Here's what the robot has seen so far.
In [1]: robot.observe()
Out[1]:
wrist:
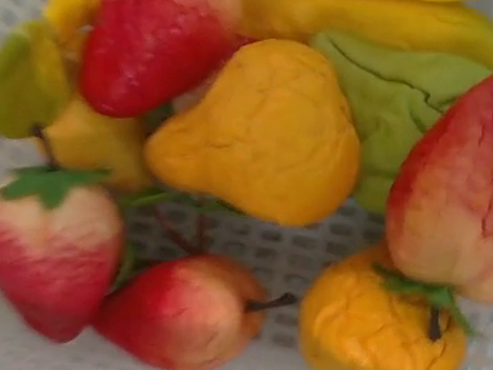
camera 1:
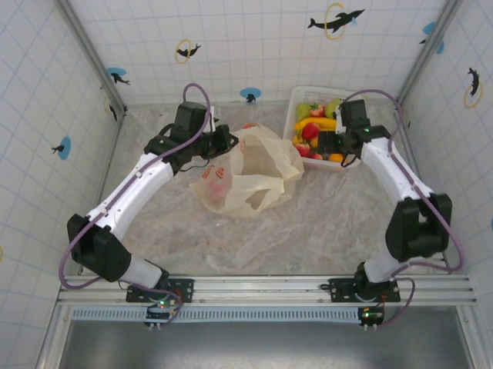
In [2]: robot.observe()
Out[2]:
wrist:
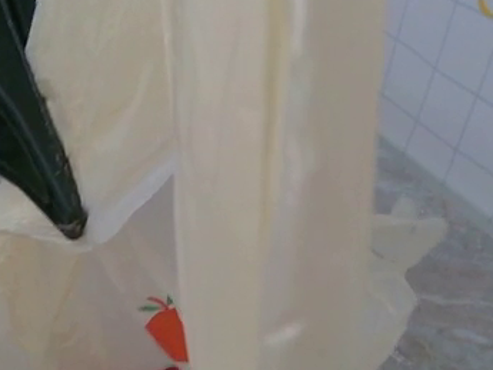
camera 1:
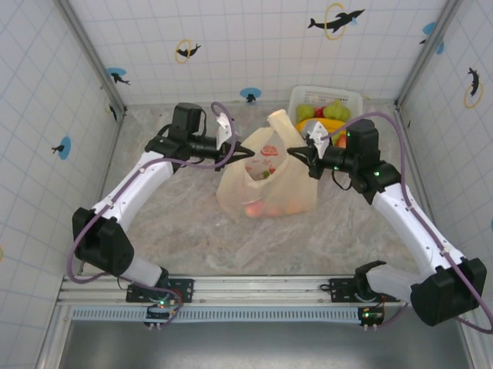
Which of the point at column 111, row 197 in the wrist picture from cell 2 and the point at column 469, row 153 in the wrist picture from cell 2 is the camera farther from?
the point at column 469, row 153 in the wrist picture from cell 2
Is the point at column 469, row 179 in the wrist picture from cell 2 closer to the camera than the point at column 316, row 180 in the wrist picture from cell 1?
nope
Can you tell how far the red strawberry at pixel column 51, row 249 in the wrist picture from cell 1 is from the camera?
7.5 inches
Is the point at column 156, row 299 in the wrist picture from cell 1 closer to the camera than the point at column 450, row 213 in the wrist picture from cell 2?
yep
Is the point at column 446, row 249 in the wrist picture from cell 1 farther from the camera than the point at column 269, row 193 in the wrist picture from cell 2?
yep
